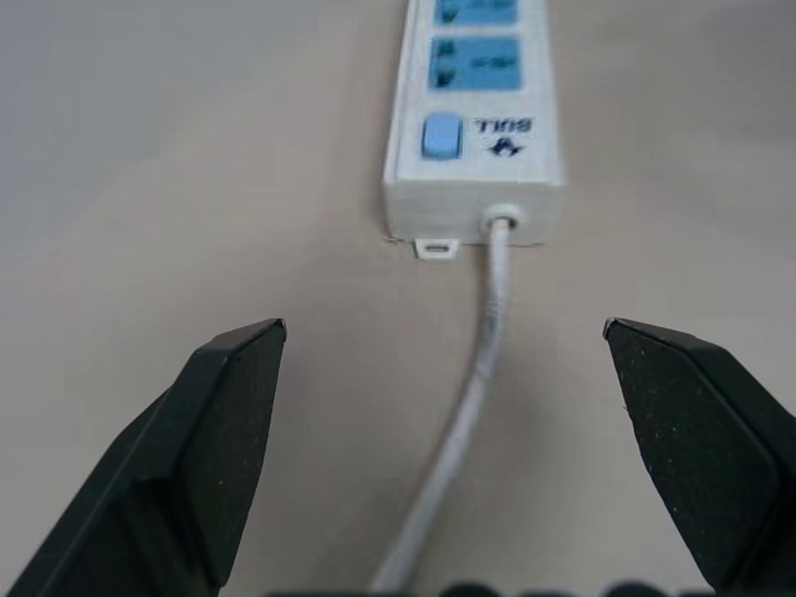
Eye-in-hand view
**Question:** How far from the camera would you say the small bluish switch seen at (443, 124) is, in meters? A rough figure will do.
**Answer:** ~0.16 meters.

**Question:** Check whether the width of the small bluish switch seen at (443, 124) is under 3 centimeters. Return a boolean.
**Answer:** True

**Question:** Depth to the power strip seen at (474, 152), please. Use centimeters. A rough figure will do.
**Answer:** ~16 centimeters.

